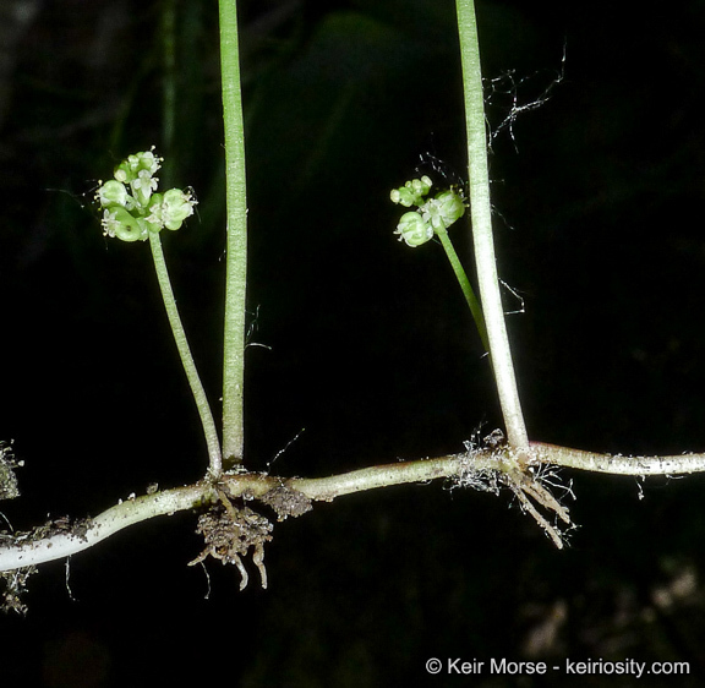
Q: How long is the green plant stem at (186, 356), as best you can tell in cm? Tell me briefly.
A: It's 1.7cm long.
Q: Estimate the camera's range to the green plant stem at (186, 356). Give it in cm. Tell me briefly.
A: Roughly 7.1cm from the viewpoint.
